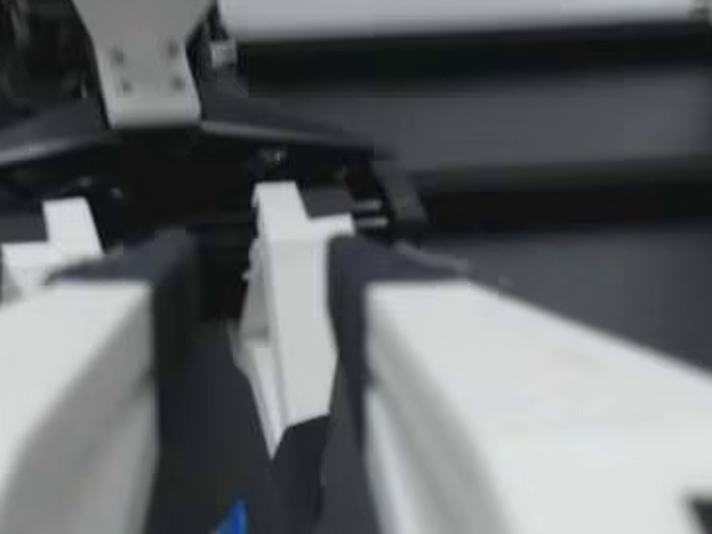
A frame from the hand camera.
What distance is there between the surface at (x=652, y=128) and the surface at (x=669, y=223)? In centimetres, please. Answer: Approximately 9.6 centimetres.
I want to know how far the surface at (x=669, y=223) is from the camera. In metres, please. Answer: Around 0.615 metres.
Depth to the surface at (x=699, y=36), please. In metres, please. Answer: The surface at (x=699, y=36) sits about 0.762 metres away.
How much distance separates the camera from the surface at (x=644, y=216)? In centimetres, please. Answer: 62.0 centimetres from the camera.
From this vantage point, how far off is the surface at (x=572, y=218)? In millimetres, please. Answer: The depth is 615 millimetres.
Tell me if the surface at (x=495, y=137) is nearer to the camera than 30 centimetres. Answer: nope
